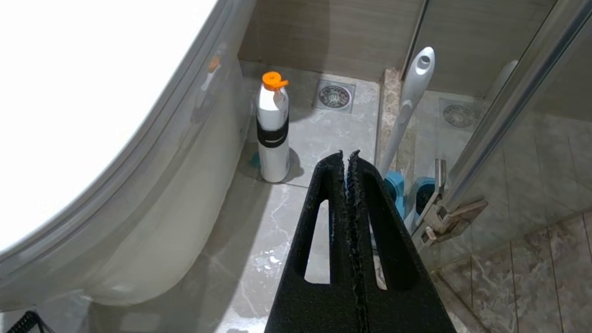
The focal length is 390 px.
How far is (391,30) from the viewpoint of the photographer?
92.6 centimetres

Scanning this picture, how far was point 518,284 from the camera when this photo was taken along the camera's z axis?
72.2 centimetres

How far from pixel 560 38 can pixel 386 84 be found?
73.9cm

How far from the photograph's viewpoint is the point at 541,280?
0.730 m

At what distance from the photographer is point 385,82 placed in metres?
1.000

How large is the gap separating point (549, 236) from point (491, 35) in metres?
0.445

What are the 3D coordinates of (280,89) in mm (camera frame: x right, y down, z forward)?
(-28, -126, 662)

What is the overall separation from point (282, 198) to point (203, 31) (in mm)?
436

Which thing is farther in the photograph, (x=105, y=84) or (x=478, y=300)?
(x=478, y=300)

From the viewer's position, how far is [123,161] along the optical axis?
1.223ft

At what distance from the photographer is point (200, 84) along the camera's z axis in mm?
489

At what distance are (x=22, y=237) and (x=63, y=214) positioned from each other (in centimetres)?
3.4

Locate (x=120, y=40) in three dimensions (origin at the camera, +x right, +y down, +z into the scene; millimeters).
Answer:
(-186, -132, 425)

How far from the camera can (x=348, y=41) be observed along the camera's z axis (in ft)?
3.201

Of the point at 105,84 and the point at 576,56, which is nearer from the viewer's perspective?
the point at 576,56

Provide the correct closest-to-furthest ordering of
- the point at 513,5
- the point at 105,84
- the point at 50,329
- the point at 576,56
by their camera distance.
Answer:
the point at 576,56
the point at 105,84
the point at 50,329
the point at 513,5

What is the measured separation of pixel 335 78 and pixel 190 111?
63.1 centimetres

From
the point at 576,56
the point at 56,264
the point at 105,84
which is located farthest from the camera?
the point at 105,84

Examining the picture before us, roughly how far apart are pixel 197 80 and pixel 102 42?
4.13 inches

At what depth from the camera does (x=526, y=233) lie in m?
0.792

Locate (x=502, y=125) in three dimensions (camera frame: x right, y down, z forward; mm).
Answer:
(176, -35, 334)

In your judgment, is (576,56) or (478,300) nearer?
(576,56)

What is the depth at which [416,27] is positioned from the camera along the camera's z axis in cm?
87.1
